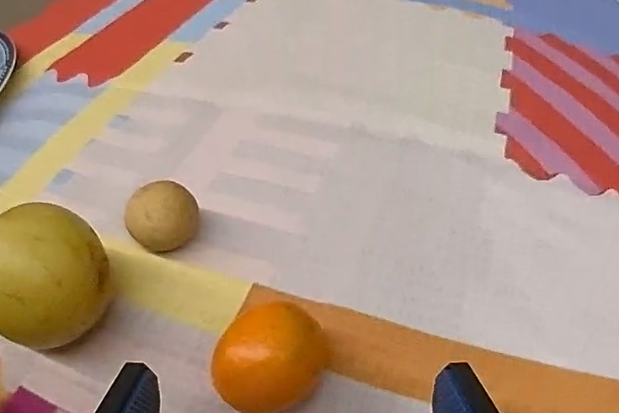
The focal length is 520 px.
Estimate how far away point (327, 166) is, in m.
0.230
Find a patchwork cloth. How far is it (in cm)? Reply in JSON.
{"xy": [472, 158], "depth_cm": 23.4}
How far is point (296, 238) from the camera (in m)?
0.202
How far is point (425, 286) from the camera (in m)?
0.185
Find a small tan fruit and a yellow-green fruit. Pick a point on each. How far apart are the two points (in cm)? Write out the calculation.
Small tan fruit: pixel (163, 211), depth: about 18.2 cm
Yellow-green fruit: pixel (42, 287), depth: about 14.2 cm
Offset in the image plane: about 3.7 cm
Depth offset = 18.2 - 14.2 = 4.0 cm
Straight-line distance = sqrt(offset in the image plane^2 + depth offset^2) = sqrt(3.7^2 + 4.0^2) = 5.4 cm
